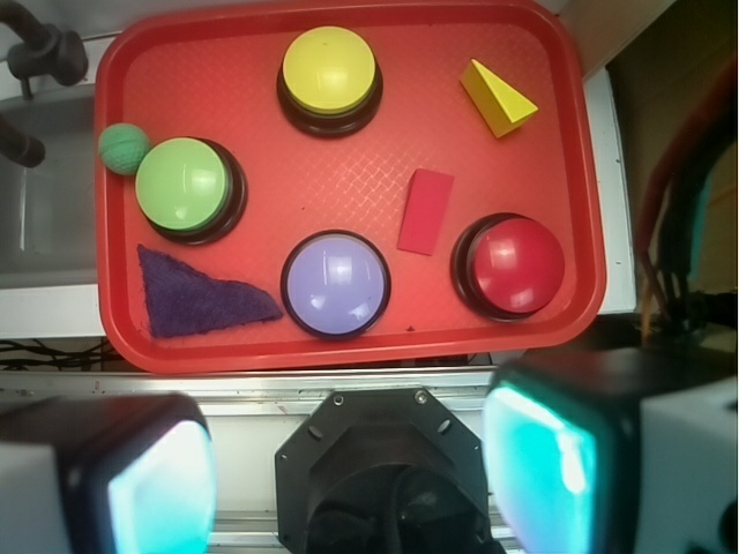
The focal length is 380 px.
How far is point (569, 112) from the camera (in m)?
0.322
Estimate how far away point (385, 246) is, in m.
0.326
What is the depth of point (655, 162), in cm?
30.9
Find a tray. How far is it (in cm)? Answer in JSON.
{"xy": [346, 173], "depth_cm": 32.9}
